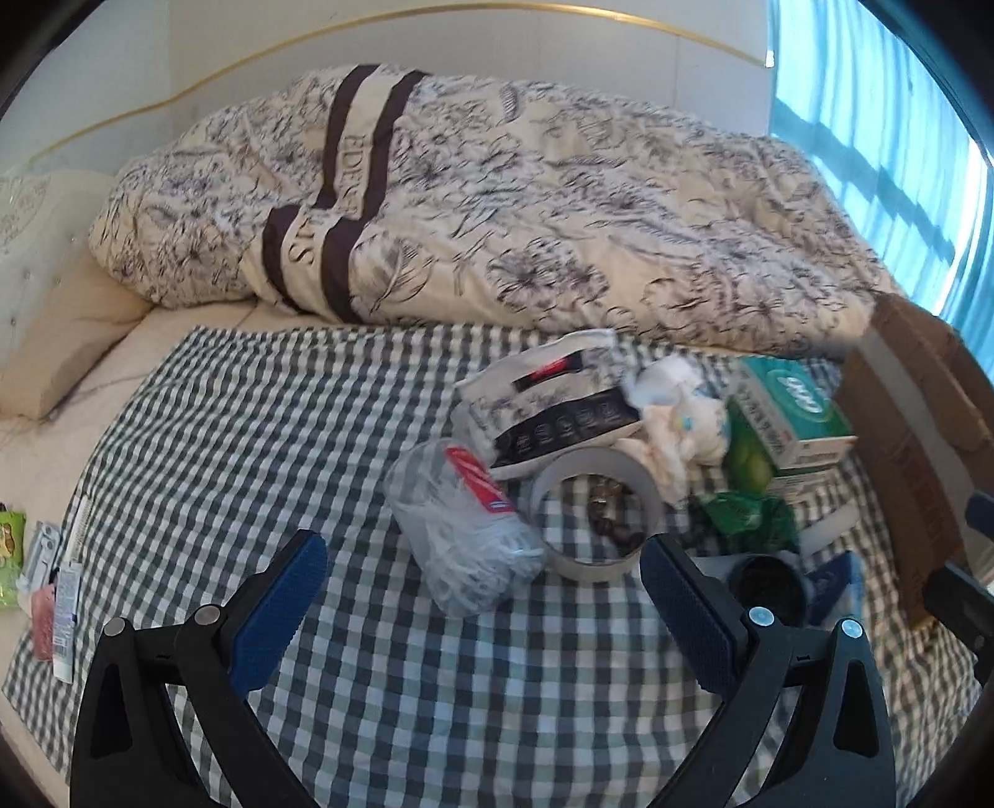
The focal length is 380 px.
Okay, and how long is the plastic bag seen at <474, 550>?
That's around 3.8 inches.
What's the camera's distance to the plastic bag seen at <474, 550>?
7.2 inches or so.
